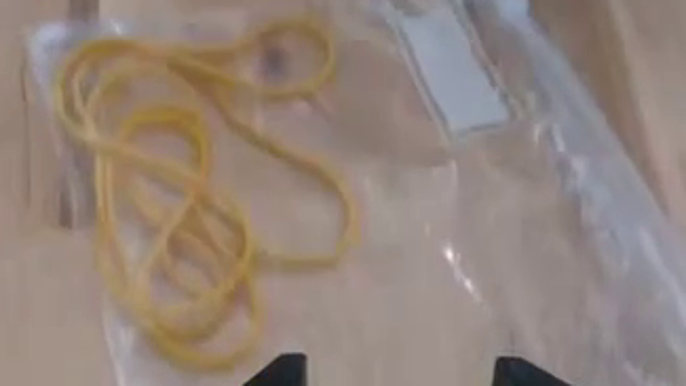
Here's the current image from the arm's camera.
Let me check the distance from the spot at [184, 340] to the spot at [522, 1].
(A) 16 centimeters
(B) 72 centimeters
(C) 44 centimeters
(D) 27 centimeters
(A)

depth of the spot at [429, 136]
(A) 21 centimeters
(B) 39 centimeters
(A)

Which is closer: the spot at [522, 1], the spot at [96, 384]?
(A) the spot at [522, 1]
(B) the spot at [96, 384]
(B)

How much farther than the spot at [180, 382] is the spot at [298, 17] from the camera?
(A) 6 centimeters
(B) 3 centimeters
(A)

How far into the scene is the spot at [668, 330], counting from the camera?
(A) 19 centimeters
(B) 6 centimeters
(C) 3 centimeters
(D) 11 centimeters
(A)

distance camera the spot at [184, 340]
(A) 17 centimeters
(B) 27 centimeters
(C) 44 centimeters
(A)

Using depth, how far is the spot at [298, 17] from the spot at [429, 136]?
(A) 1 centimeter
(B) 3 centimeters
(C) 2 centimeters
(D) 6 centimeters
(D)

